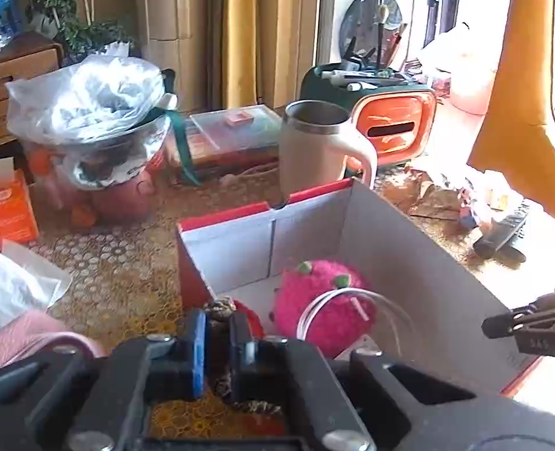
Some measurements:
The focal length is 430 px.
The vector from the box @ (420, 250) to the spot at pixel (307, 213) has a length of 12 cm.
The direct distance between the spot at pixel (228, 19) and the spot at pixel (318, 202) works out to 134 cm.
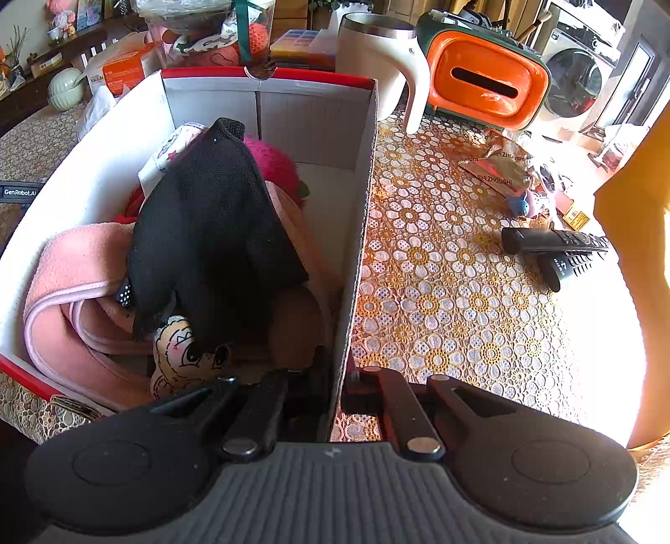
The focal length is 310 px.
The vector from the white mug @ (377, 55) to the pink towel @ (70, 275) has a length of 33 cm.
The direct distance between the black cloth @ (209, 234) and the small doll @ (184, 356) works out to 7 cm.
